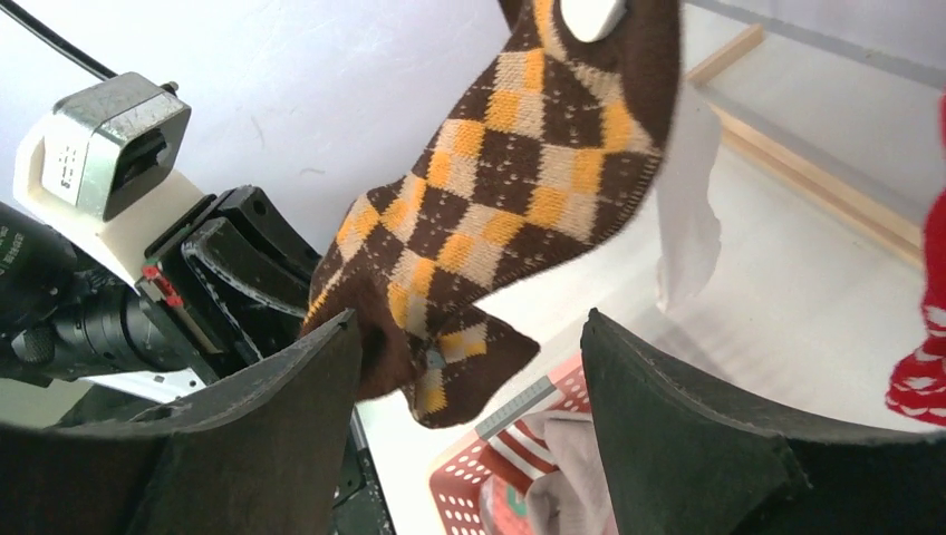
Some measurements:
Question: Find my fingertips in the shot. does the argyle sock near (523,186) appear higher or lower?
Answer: In the shot, the argyle sock near (523,186) appears higher than the fingertips.

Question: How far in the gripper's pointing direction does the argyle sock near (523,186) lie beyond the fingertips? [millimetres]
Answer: Looks like 12 millimetres.

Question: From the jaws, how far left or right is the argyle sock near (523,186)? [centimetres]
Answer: Looks like 1.3 centimetres right.

